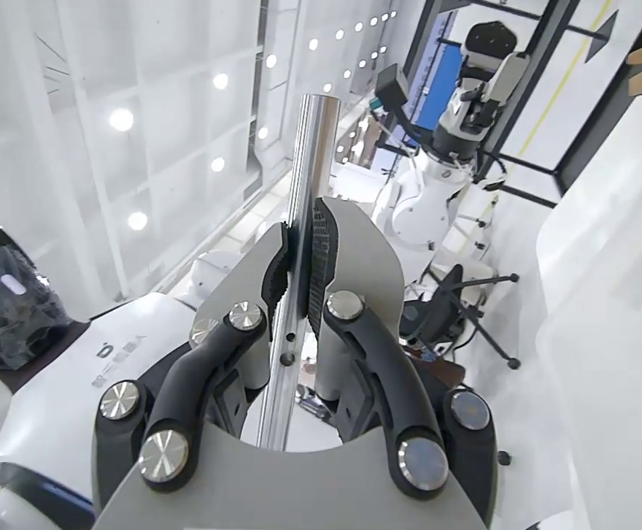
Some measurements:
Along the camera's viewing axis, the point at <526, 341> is 1938 millimetres out.
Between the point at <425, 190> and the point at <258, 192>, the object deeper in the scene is the point at <258, 192>.
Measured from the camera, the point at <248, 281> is 102 millimetres away.
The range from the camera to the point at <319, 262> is 118 millimetres.
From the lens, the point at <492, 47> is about 386 millimetres away.
